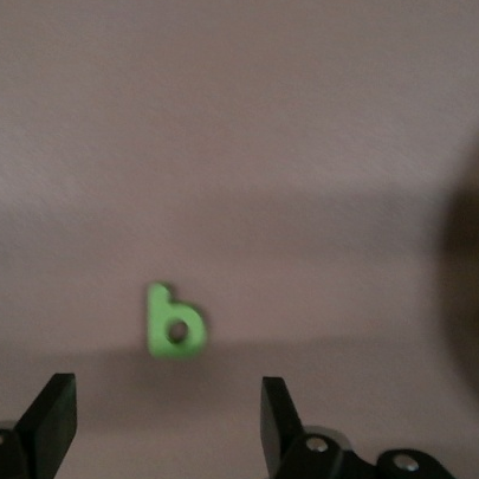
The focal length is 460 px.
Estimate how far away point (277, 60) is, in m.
0.203
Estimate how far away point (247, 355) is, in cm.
21.3
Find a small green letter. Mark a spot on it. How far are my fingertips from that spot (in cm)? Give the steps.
Where the fingertips would meet: at (167, 409), depth ≈ 16.4 cm
Small green letter: at (167, 314), depth ≈ 20.5 cm
Ahead = object depth − fingertip depth = 20.5 − 16.4 = 4.1 cm
Right of the fingertips ≈ -0.3 cm
Down from the fingertips ≈ -2.7 cm
Distance = √(ahead² + right² + down²) = √(4.1² + (-0.3)² + (-2.7)²) = 4.9 cm
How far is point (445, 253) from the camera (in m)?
0.210
